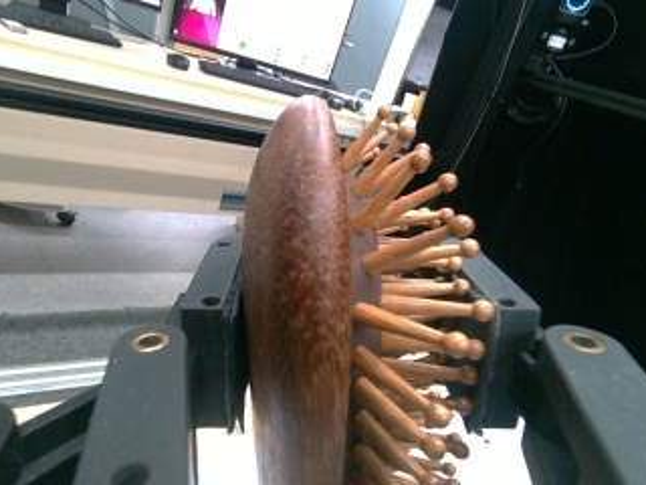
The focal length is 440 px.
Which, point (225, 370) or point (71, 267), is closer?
point (225, 370)

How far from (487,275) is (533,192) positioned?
139.8 centimetres

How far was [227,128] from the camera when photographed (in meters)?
0.96

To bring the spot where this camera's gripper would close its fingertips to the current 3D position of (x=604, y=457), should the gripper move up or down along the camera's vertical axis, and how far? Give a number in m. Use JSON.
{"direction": "down", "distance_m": 0.020}

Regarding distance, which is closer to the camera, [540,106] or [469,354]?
[469,354]

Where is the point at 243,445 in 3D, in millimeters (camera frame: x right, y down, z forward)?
(-70, 178, 379)

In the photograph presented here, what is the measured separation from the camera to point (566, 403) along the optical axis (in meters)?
0.07

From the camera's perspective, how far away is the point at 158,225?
187.1cm

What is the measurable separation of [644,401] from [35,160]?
133.4cm

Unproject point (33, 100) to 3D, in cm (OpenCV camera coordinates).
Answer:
(-52.6, -25.9, 75.2)

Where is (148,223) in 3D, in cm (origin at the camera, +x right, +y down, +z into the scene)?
(-76.1, -8.4, 185.1)

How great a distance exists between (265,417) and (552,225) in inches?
55.24

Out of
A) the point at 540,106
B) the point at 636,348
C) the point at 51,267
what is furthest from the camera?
the point at 51,267

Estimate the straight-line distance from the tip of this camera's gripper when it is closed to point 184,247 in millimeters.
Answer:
1782

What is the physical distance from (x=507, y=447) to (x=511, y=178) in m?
1.08

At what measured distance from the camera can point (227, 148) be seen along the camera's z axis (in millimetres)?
1334

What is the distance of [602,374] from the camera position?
6.8cm

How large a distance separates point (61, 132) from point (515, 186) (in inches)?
52.05

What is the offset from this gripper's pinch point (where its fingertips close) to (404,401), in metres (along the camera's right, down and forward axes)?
(0.013, 0.023, -0.030)

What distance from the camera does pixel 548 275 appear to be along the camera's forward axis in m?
1.32

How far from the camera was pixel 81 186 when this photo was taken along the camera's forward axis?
3.918 feet

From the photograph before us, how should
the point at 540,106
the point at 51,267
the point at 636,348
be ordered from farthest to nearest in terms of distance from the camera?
the point at 51,267 > the point at 540,106 > the point at 636,348

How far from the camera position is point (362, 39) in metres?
4.64

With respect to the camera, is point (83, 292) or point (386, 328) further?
point (83, 292)

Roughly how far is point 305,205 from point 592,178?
1.35 m

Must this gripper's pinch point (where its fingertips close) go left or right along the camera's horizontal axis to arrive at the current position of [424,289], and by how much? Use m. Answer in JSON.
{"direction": "right", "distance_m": 0.019}

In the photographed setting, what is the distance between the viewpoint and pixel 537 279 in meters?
1.34
